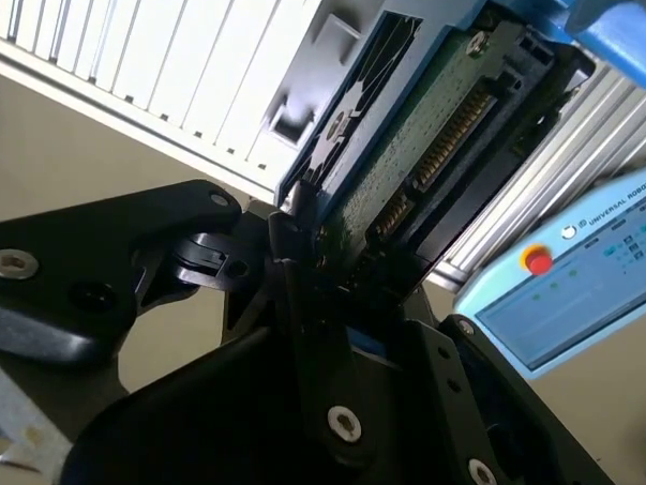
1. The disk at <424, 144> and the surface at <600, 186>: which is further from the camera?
surface at <600, 186>
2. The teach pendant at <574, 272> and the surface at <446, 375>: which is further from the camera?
teach pendant at <574, 272>
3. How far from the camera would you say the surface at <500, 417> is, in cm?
10.2
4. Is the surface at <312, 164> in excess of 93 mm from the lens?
Yep
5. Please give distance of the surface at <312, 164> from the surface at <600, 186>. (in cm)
45.6
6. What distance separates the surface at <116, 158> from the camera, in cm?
132.2
